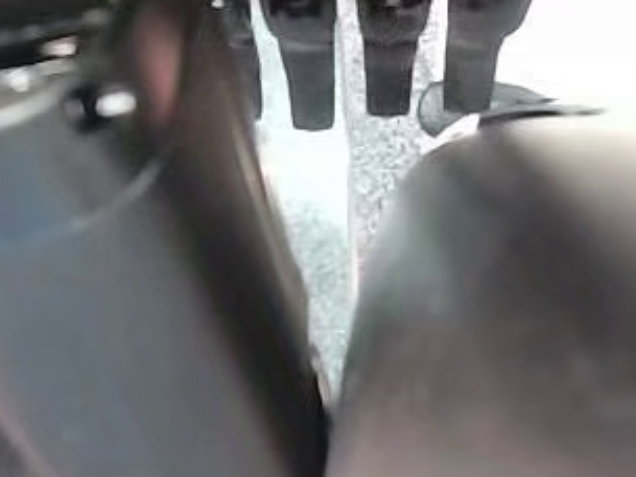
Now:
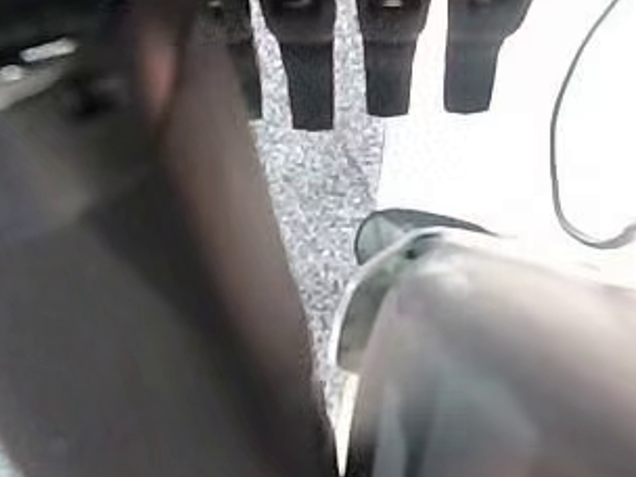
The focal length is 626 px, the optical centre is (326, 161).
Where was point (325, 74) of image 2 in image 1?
on the gripper
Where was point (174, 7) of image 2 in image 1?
on the gripper
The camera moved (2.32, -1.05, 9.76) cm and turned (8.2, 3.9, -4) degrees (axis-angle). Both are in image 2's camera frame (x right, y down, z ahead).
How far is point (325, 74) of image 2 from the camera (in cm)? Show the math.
Same point in image 1: it moves with the camera, so can't triangulate
Depth by eye ≈ 14.0 cm
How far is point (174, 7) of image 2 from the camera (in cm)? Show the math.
Same point in image 1: it moves with the camera, so can't triangulate
Depth by eye ≈ 6.1 cm
